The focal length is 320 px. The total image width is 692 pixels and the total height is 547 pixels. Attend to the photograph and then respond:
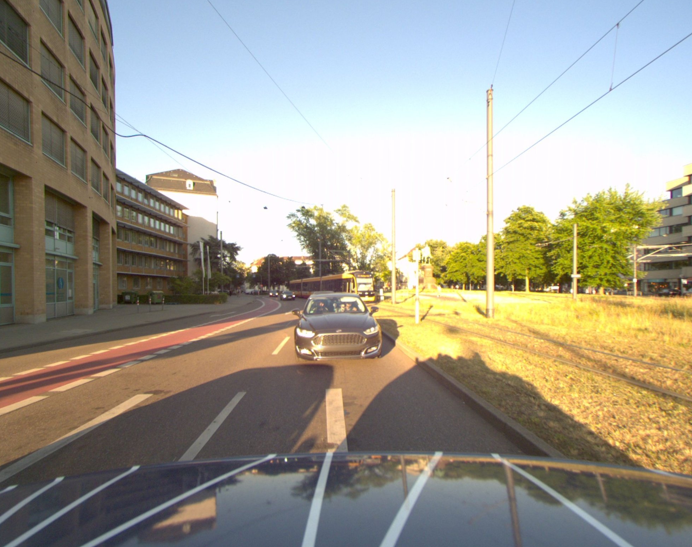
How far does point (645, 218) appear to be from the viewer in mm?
46396

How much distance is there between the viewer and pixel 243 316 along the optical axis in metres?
20.7

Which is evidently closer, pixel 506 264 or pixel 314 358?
pixel 314 358

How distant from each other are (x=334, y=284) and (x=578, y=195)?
42731 mm

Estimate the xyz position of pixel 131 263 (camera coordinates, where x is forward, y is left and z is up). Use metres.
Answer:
(41.93, 28.87, 1.26)

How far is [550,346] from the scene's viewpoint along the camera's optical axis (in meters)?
9.31

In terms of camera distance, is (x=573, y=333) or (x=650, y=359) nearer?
(x=650, y=359)

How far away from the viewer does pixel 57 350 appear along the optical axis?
32.0 feet

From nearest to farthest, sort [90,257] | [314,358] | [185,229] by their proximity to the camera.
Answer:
[314,358], [90,257], [185,229]

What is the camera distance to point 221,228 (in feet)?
212

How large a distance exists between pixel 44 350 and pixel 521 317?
792 inches

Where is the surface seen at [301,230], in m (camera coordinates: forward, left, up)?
(66.44, 9.24, 8.79)

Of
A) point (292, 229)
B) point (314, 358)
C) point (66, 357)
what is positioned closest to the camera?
point (314, 358)

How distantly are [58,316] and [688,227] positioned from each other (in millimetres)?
95849

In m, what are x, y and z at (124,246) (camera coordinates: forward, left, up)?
(40.71, 28.80, 3.43)

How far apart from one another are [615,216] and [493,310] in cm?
4026

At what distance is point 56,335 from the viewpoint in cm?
1189

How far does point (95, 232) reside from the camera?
23387mm

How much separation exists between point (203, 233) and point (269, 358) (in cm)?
6107

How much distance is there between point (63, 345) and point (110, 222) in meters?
18.1

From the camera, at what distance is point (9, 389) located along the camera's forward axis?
18.2ft

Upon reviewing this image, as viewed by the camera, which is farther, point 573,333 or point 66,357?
point 573,333

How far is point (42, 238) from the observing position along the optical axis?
14.9 meters
